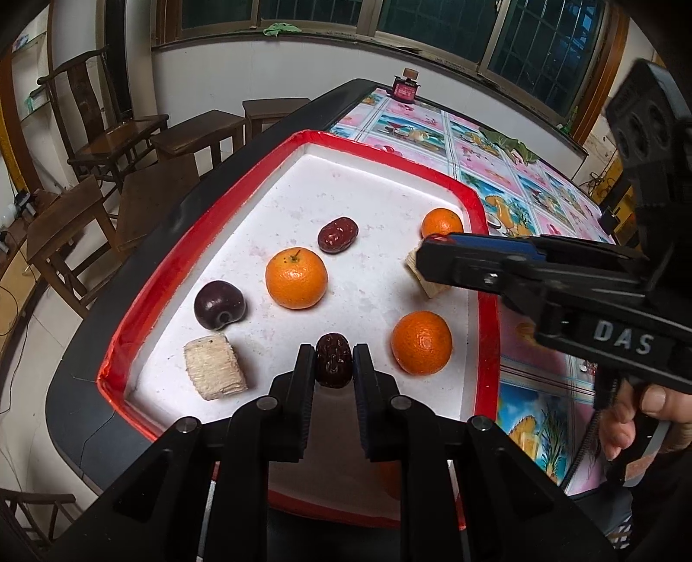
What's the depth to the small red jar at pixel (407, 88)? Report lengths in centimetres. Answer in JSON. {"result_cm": 48.4}
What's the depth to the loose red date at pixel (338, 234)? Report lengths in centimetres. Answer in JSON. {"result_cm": 18.4}
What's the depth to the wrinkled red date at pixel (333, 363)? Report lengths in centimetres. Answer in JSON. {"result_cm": 11.1}
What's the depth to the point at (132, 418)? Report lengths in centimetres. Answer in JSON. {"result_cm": 8.5}
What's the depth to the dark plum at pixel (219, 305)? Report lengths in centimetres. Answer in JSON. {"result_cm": 13.5}
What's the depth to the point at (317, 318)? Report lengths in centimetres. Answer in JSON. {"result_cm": 16.3}
